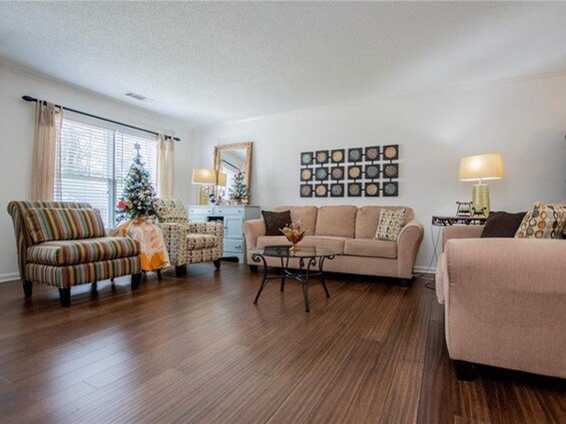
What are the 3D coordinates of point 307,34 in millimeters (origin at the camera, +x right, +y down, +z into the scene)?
(228, -1616, 2790)

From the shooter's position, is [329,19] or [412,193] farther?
[412,193]

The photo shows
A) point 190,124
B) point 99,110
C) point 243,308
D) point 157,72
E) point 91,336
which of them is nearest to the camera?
point 91,336

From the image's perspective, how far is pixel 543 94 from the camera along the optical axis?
3.53 meters

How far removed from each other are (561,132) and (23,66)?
622cm

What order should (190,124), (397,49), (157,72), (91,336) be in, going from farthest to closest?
1. (190,124)
2. (157,72)
3. (397,49)
4. (91,336)

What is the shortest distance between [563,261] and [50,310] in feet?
10.8

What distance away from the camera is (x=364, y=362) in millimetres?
1610

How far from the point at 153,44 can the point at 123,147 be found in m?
2.24

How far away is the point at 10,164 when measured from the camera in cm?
361

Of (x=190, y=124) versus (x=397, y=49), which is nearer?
(x=397, y=49)

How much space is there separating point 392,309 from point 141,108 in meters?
4.72

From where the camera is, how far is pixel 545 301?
129 centimetres

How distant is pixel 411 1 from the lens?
2.34 meters

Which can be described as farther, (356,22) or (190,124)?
(190,124)

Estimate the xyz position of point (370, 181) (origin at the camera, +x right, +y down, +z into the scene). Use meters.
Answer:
(1.29, -0.45, 4.47)

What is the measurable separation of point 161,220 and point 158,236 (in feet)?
2.01

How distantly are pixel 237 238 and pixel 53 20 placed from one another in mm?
3308

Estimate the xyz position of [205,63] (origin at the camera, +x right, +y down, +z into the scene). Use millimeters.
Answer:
(-854, -1634, 3392)

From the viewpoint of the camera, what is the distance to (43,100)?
3858 mm

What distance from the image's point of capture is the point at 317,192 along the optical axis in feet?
15.9

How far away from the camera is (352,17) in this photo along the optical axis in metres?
2.54

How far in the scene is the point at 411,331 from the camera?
2035mm
